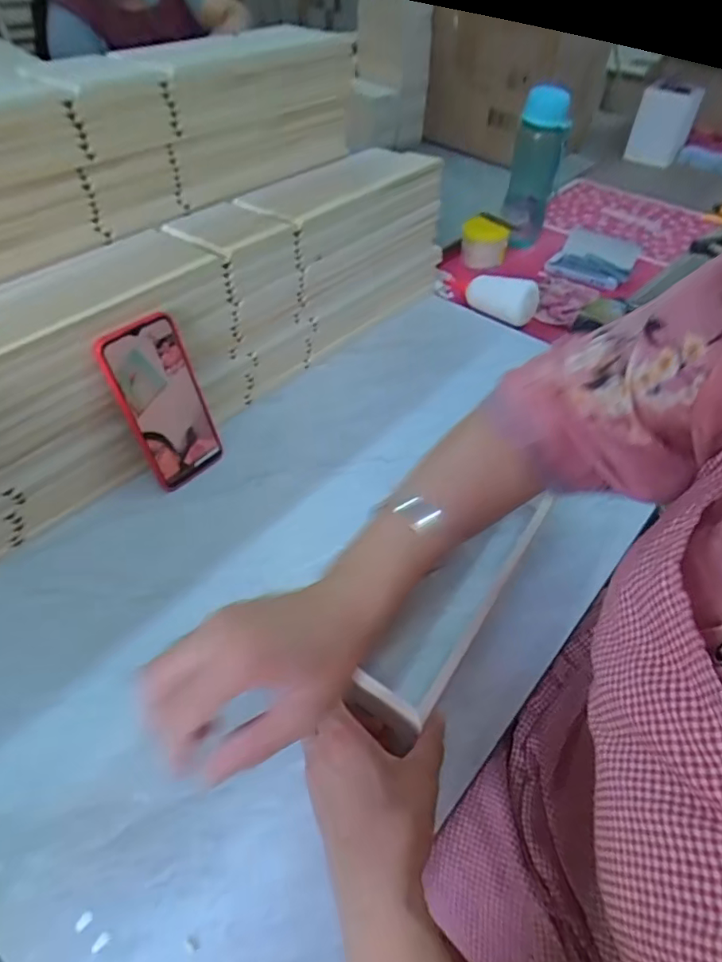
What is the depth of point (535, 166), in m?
0.891
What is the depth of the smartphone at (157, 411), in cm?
53.0
